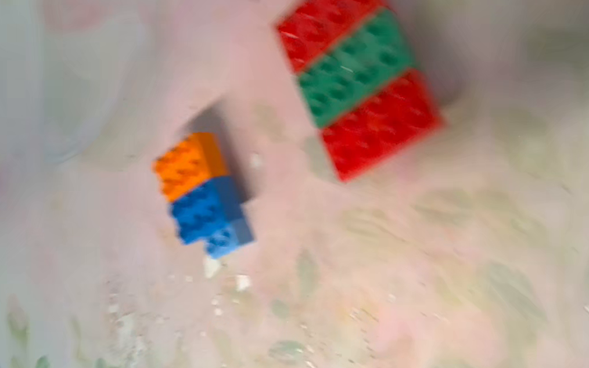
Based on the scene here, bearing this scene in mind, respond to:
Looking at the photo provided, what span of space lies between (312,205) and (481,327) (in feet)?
0.437

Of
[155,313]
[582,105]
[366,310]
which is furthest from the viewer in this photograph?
[155,313]

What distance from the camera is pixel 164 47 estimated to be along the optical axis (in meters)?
0.352

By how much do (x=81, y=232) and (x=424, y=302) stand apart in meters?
0.385

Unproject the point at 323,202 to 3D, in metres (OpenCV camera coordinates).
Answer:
(0.022, 0.013, 0.276)

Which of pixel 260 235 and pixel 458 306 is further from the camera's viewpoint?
pixel 260 235

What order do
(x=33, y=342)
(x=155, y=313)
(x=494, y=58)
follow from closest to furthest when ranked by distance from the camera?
1. (x=494, y=58)
2. (x=155, y=313)
3. (x=33, y=342)

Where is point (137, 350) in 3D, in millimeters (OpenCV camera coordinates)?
(-159, 164, 429)

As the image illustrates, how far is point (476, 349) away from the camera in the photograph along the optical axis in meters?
0.224

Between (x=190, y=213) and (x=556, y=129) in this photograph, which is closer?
(x=556, y=129)

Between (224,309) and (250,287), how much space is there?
0.039 m

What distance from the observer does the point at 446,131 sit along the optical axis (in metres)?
0.221

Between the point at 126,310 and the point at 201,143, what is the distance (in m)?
0.233

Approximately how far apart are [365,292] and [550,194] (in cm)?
13.0

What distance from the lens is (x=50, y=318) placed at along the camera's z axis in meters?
0.525

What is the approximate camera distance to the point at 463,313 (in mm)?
226

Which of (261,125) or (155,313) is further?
(155,313)

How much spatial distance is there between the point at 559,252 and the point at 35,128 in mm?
534

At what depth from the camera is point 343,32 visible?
0.212m

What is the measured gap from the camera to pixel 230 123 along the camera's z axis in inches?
12.54

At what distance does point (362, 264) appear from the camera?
0.864 ft

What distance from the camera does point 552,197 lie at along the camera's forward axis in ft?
0.631

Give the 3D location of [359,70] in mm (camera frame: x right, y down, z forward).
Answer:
(36, -56, 208)
